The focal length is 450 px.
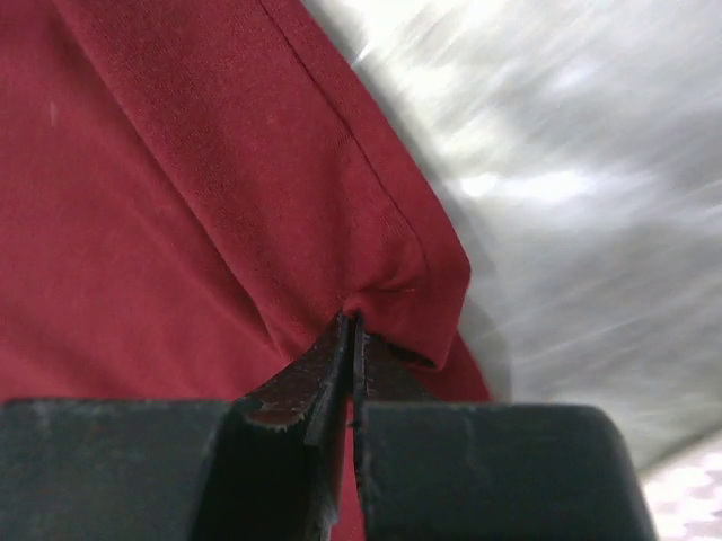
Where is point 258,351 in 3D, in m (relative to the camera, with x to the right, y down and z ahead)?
(-0.042, 0.032, 0.168)

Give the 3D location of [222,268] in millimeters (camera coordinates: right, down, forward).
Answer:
(-50, 0, 151)

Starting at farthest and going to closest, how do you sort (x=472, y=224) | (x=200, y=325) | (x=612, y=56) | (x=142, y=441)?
(x=200, y=325) → (x=472, y=224) → (x=612, y=56) → (x=142, y=441)

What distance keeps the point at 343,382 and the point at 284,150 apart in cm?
7.1

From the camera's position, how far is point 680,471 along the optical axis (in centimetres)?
14.6

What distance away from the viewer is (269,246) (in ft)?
0.465

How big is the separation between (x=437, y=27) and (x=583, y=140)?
0.155ft

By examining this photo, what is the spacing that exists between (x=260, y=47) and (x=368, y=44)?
0.095 feet

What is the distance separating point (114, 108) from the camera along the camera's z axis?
13.0cm

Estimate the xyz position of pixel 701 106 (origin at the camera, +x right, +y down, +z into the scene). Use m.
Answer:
(0.080, -0.039, 0.106)

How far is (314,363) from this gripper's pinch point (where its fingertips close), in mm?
51

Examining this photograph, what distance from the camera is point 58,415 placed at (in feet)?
0.110

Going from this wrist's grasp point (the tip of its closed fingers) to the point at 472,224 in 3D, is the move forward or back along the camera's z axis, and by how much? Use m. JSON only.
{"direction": "back", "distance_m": 0.018}

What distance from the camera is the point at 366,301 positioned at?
13.9 cm

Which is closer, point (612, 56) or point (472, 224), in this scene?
point (612, 56)

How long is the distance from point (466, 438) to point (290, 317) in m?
0.122

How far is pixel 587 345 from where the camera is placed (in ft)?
0.478

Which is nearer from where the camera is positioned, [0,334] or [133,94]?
[133,94]

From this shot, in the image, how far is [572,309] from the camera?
5.50 inches

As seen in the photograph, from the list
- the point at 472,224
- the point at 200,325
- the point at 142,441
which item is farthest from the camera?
the point at 200,325

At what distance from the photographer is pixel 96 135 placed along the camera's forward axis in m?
0.135

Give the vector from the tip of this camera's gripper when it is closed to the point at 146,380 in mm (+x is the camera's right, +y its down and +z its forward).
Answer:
(-91, 30, 40)

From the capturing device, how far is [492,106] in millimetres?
114

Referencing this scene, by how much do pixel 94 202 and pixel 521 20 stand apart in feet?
0.466

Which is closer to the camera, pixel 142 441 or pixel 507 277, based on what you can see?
pixel 142 441

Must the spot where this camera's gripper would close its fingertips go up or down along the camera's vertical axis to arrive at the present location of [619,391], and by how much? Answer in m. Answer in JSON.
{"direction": "down", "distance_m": 0.025}

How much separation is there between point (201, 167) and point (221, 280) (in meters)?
0.040
